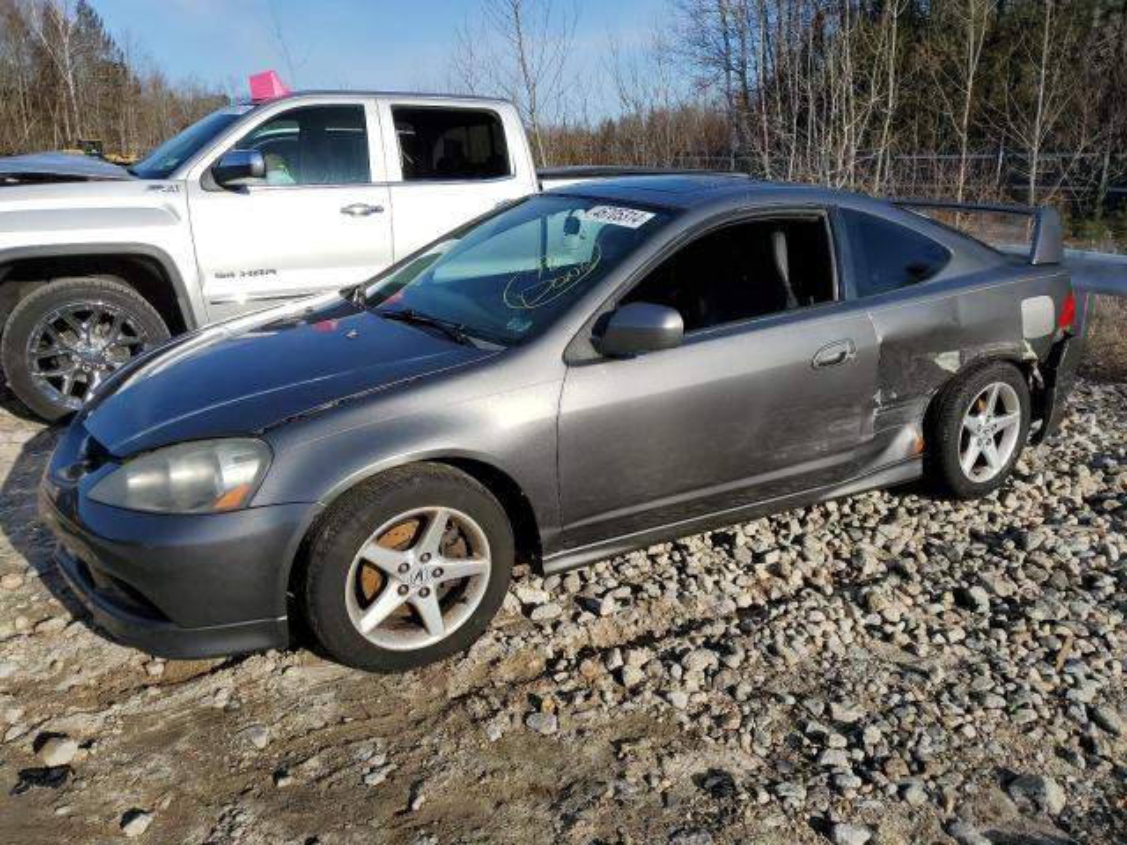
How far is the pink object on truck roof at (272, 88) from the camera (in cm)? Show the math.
Opposite edges: (248, 90), (291, 90)
Actual size: about 29.2 cm
Apparent size = 291 - 248 = 43 px
Focal length: about 930 px
Depth = focal length * actual size / apparent size = 930 * 29.2 / 43 = 631.5 cm
